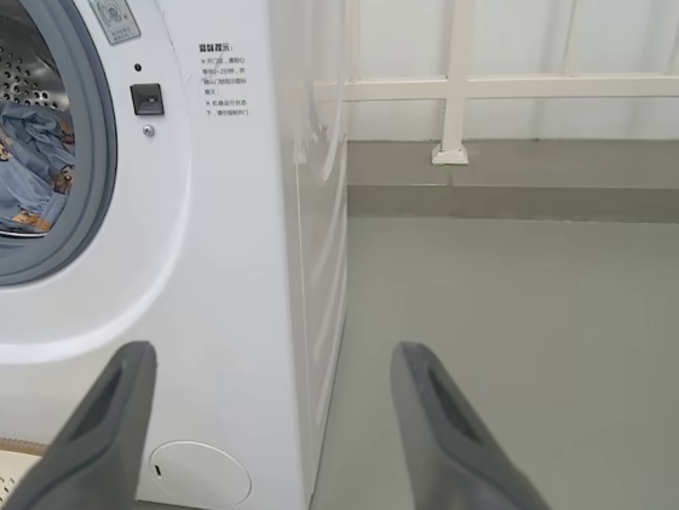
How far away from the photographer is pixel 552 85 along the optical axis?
1.12 metres

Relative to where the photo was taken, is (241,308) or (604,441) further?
(604,441)

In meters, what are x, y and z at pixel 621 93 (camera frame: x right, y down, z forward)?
(0.486, -0.282, 1.121)

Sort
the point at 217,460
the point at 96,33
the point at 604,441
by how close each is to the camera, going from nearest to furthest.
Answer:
1. the point at 96,33
2. the point at 217,460
3. the point at 604,441

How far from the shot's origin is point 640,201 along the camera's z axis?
1103 mm

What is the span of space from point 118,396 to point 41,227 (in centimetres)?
54.9

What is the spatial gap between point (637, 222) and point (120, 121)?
98.0 centimetres

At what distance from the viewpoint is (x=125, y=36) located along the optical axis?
14.18 inches

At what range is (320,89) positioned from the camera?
512 millimetres

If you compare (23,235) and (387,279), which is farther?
(387,279)

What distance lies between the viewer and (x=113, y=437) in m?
0.07

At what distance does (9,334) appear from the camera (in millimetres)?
507

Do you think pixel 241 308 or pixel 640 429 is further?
pixel 640 429

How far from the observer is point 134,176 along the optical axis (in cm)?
41.3

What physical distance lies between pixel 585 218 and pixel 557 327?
1.090ft

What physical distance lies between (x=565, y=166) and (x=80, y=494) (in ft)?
4.03

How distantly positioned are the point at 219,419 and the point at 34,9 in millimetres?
348

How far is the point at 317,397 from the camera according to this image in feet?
1.97

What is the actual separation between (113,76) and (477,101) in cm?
98.2

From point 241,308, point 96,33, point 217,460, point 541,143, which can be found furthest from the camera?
point 541,143

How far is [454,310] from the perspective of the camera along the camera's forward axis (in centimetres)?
90.5

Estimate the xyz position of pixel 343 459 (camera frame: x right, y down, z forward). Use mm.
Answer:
(1, 228, 668)

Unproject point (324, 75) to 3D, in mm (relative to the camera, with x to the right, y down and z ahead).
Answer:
(-15, -160, 538)
